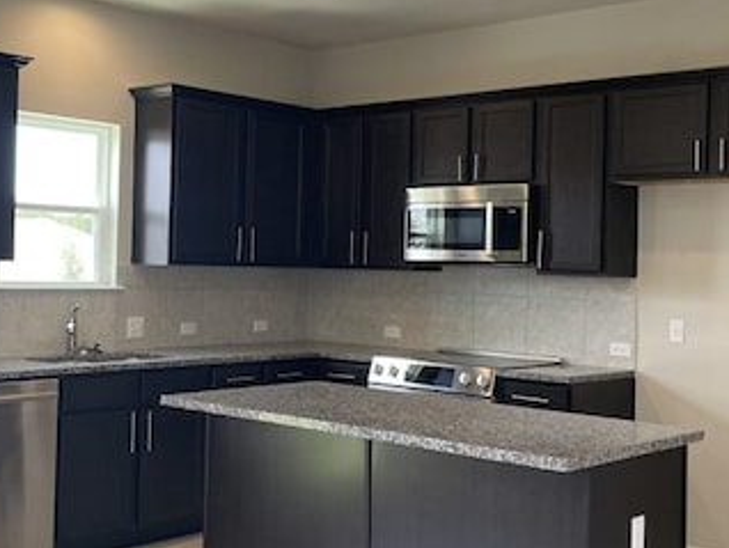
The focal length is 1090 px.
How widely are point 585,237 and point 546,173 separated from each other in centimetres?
40

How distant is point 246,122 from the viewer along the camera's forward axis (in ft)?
20.7

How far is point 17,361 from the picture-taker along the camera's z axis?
17.1ft

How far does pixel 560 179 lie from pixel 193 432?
2.30 m

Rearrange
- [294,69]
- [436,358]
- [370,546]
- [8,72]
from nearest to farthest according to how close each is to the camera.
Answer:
[370,546]
[8,72]
[436,358]
[294,69]

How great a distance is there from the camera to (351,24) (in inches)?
254

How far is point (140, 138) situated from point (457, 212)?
1.80 m

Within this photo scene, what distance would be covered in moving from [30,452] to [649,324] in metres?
3.18

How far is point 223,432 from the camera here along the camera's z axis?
157 inches

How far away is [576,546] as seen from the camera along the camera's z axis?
3119 mm

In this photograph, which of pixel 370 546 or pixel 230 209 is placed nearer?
pixel 370 546

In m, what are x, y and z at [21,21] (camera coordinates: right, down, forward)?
(-1.78, -1.31, 5.52)

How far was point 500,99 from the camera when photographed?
19.6ft

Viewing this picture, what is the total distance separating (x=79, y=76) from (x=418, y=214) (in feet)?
6.65

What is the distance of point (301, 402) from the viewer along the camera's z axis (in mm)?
3850

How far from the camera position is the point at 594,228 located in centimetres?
565

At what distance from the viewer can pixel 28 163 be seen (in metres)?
5.58

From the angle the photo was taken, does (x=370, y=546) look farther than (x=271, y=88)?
No

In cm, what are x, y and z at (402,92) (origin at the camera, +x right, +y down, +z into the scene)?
(23, -112, 681)

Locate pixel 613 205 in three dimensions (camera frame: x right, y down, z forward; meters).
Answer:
(1.25, -0.35, 5.67)

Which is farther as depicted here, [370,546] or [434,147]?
[434,147]

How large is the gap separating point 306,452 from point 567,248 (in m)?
2.47

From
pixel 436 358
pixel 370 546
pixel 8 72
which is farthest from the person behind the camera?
pixel 436 358
